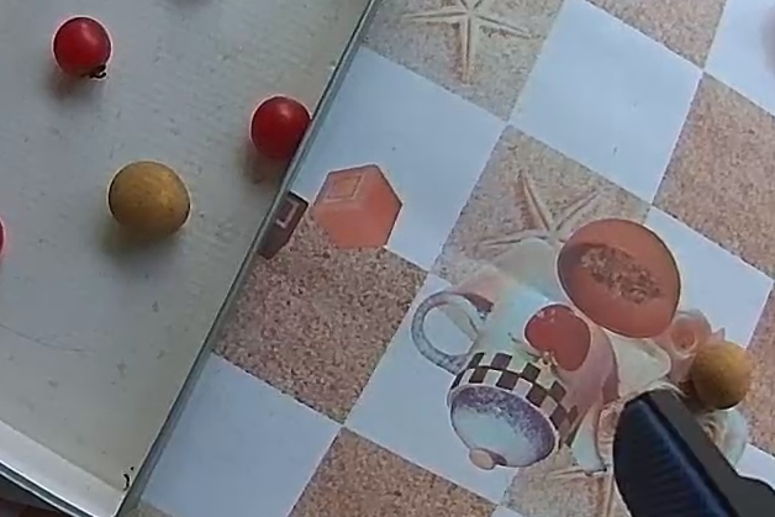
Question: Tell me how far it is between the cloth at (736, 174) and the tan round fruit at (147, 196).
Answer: 229 mm.

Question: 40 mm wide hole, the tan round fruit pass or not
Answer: Yes.

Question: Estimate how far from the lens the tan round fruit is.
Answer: 252 mm.

